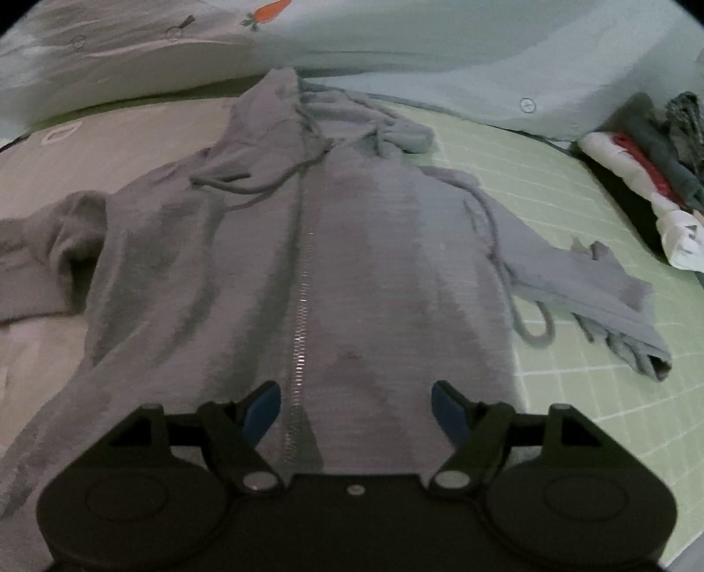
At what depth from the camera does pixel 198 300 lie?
19.1 cm

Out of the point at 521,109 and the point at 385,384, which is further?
the point at 521,109

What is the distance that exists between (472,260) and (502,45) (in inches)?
15.60

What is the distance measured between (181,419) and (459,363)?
0.517ft

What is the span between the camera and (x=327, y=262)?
0.217 metres

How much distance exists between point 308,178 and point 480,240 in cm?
15.5

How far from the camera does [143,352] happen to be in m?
0.169

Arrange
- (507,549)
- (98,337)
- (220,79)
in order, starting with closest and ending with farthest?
(507,549)
(98,337)
(220,79)

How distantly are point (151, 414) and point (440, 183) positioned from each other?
1.002 ft

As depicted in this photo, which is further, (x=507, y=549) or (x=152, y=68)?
(x=152, y=68)

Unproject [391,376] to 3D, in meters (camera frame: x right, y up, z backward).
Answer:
(0.019, -0.040, -0.185)

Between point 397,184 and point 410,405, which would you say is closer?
point 410,405

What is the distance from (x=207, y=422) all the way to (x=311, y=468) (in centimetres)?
9.9

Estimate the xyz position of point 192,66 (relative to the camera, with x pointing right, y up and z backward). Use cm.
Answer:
(-24.9, 35.9, -34.4)

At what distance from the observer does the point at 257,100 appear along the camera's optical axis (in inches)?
12.14

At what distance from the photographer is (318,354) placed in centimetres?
18.9

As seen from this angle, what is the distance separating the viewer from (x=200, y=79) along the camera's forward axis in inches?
14.55

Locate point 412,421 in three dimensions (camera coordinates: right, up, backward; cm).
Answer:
(2.9, -6.4, -17.4)

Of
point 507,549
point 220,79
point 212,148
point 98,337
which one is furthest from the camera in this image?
point 220,79

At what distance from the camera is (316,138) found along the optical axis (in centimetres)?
30.7

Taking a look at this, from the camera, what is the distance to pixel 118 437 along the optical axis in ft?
0.205

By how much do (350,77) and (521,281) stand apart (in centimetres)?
40.0

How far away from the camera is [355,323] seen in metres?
0.199
